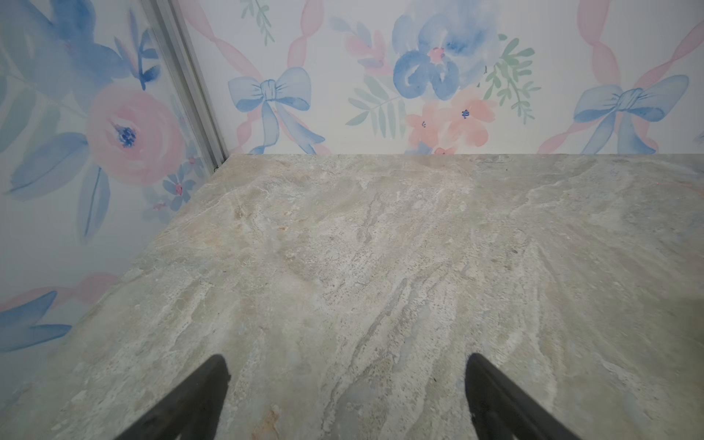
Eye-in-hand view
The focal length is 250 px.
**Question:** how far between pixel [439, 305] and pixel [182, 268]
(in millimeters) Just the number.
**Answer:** 260

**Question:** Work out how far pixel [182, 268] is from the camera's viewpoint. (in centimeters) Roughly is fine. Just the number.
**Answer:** 26

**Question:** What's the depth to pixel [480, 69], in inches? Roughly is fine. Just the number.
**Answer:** 15

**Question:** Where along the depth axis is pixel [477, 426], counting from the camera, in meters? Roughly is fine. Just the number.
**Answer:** 0.09

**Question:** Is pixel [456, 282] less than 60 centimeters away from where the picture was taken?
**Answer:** Yep.

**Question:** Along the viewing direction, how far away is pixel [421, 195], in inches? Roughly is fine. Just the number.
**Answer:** 13

